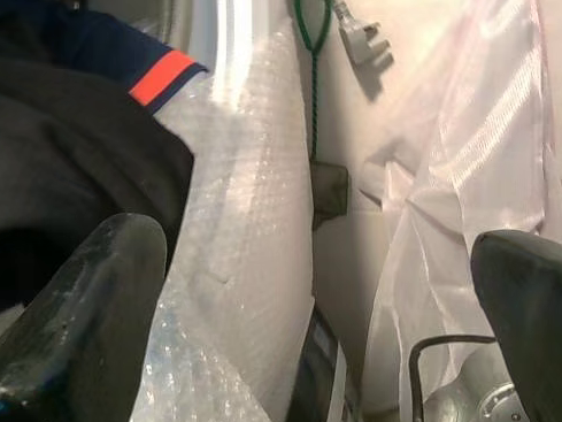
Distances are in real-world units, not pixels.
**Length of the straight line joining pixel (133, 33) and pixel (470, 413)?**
0.342 m

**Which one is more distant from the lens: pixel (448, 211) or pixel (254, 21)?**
pixel (448, 211)

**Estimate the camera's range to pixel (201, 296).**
0.252 m

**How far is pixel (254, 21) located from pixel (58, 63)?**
0.128 m

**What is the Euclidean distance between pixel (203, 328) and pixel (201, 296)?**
0.017 m

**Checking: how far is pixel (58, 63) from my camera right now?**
0.229 m

